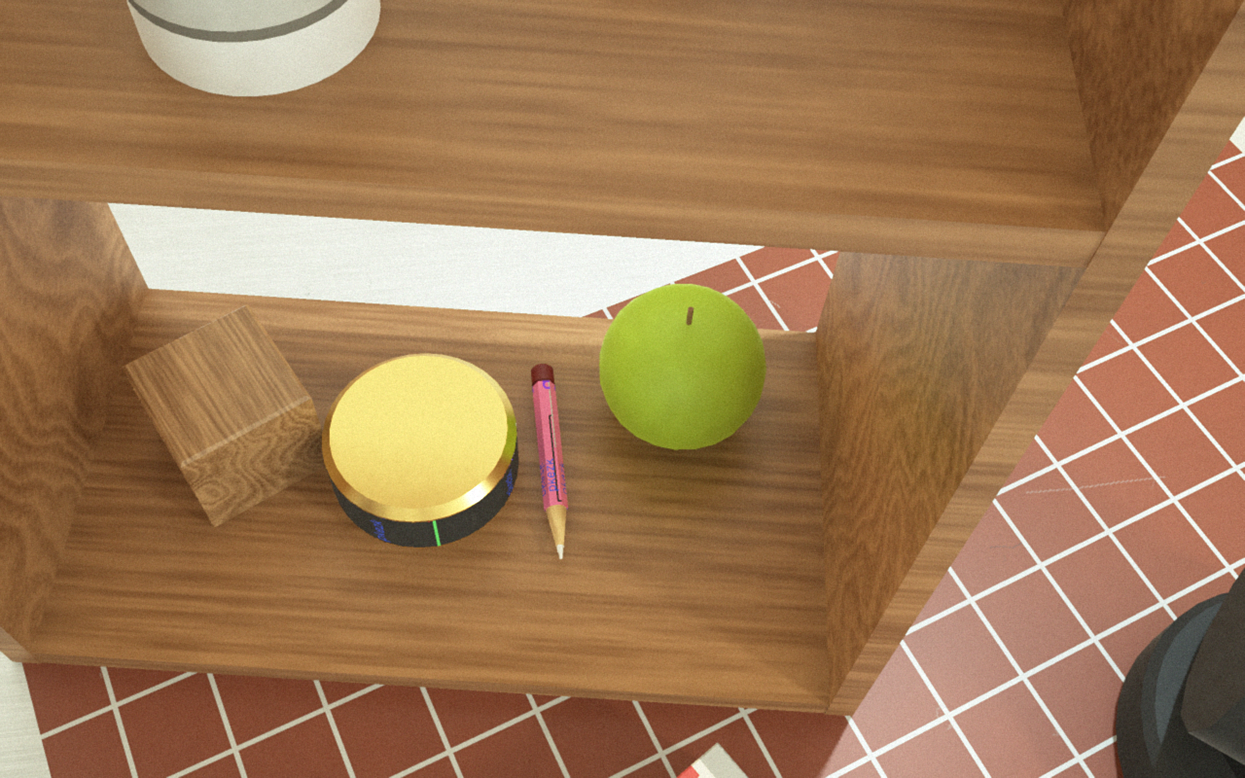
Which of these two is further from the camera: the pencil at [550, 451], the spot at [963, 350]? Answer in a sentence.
Between the spot at [963, 350] and the pencil at [550, 451], the one that lies farther from the camera is the pencil at [550, 451].

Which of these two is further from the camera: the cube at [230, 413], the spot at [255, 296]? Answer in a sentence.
Between the spot at [255, 296] and the cube at [230, 413], the one that lies farther from the camera is the spot at [255, 296].

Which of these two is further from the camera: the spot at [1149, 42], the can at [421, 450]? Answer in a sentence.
Between the can at [421, 450] and the spot at [1149, 42], the one that lies farther from the camera is the can at [421, 450].

